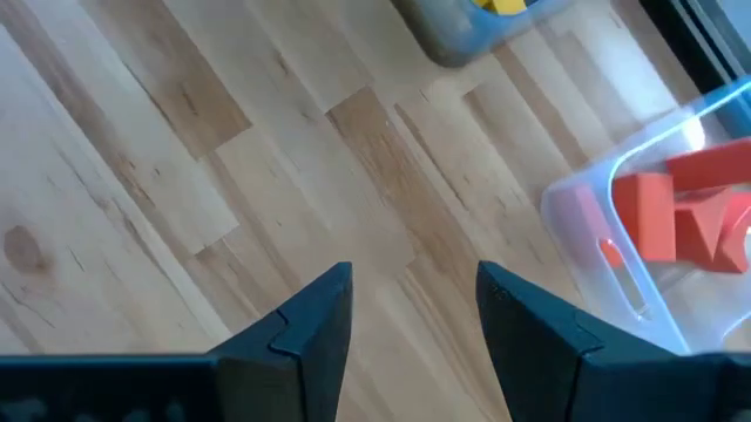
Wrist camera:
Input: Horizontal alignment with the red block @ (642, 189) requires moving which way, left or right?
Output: right
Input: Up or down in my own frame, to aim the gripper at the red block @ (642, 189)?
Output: The gripper should go down.
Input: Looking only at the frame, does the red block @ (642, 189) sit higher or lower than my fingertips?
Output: In the frame, the red block @ (642, 189) appears higher than the fingertips.
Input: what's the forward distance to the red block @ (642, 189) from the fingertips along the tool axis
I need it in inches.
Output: I'd say 6.3 inches.
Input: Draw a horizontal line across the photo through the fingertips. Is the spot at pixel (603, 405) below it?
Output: Yes.
